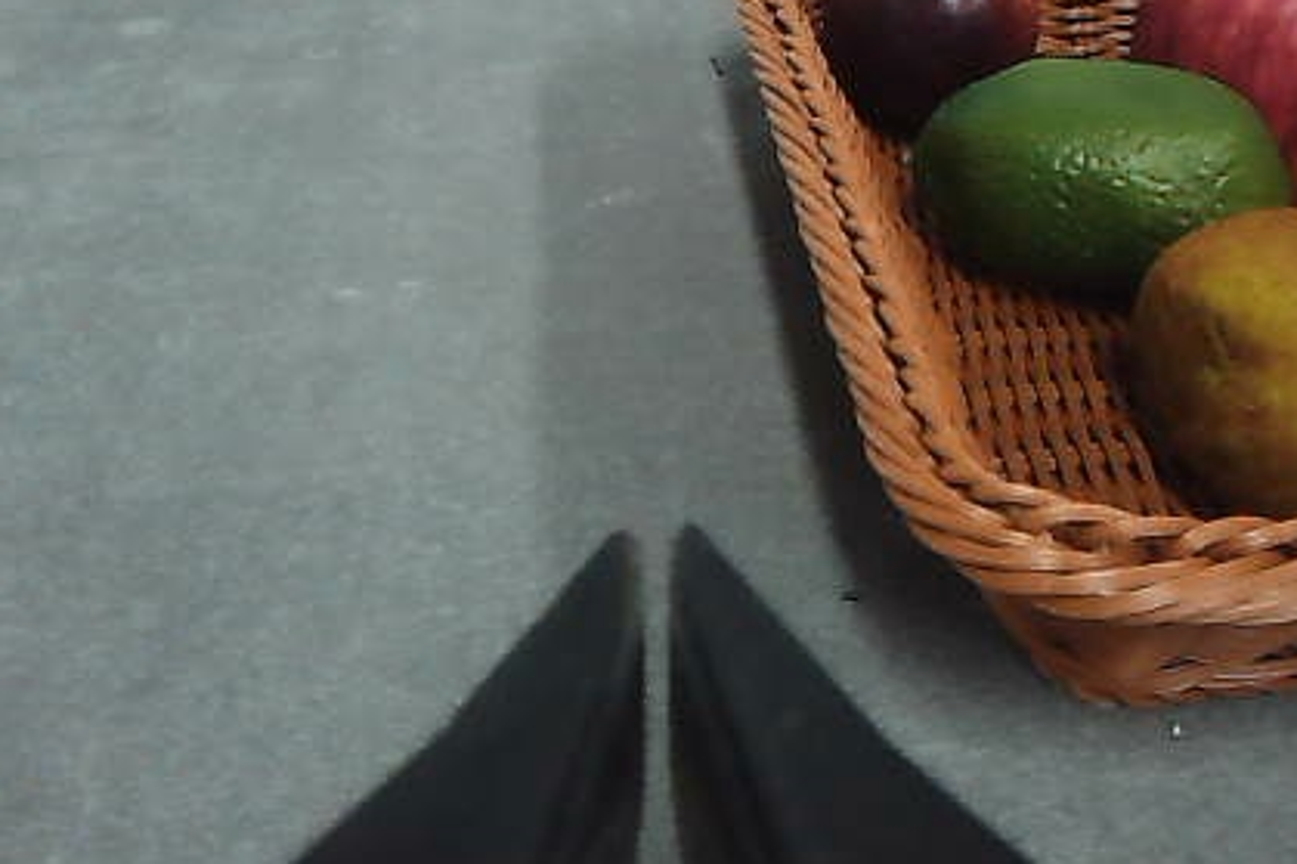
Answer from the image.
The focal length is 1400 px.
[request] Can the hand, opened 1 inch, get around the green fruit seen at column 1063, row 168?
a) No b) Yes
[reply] a
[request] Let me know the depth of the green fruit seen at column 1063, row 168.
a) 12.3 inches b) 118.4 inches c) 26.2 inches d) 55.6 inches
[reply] a
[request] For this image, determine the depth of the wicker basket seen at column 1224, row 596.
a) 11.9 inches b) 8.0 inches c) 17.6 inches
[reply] b
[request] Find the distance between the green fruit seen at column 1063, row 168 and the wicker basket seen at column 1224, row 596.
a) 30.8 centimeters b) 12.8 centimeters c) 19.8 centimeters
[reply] b
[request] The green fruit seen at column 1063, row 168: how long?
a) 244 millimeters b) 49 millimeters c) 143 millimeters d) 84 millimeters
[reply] d
